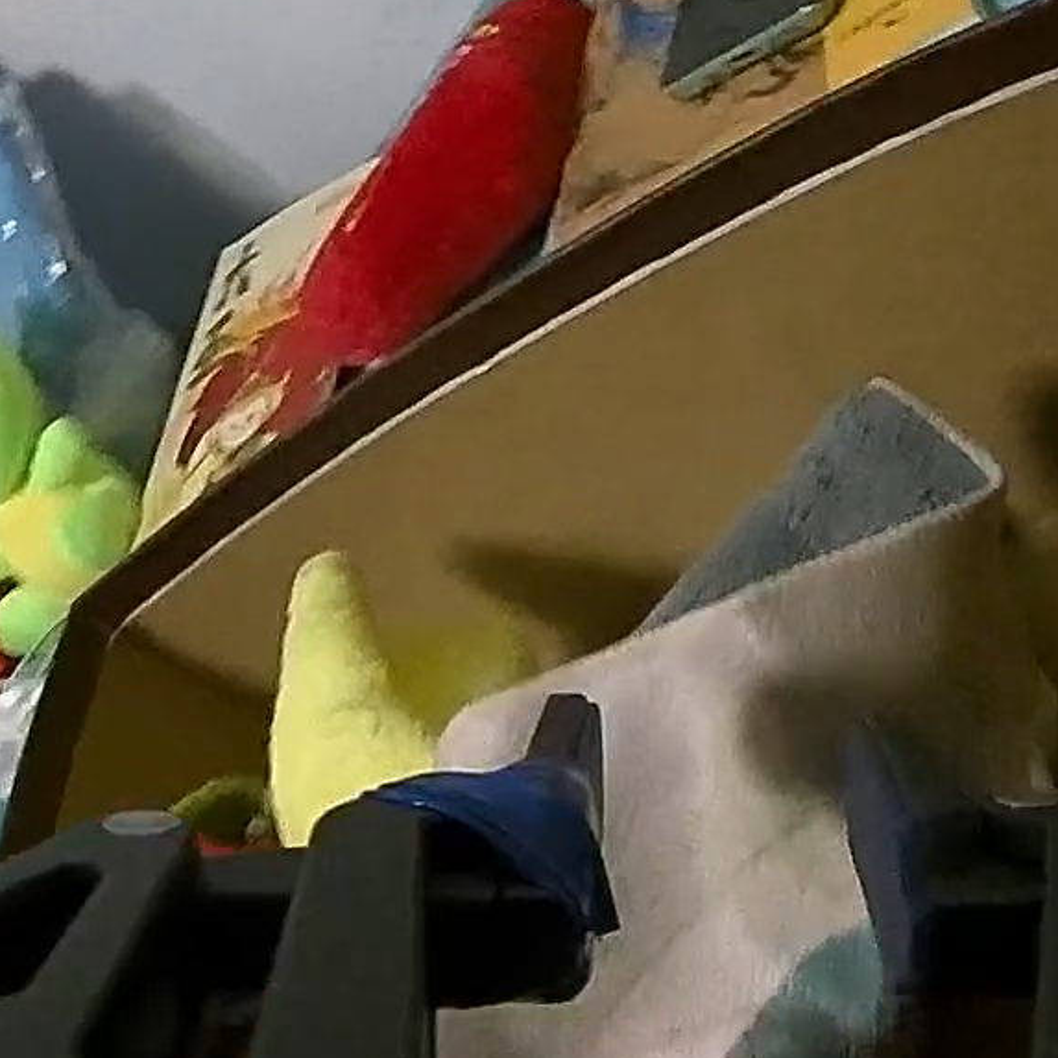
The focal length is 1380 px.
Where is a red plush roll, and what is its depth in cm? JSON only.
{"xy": [462, 180], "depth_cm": 51.5}
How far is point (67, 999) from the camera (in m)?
0.067
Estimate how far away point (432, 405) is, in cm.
28.2
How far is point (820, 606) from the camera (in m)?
0.178
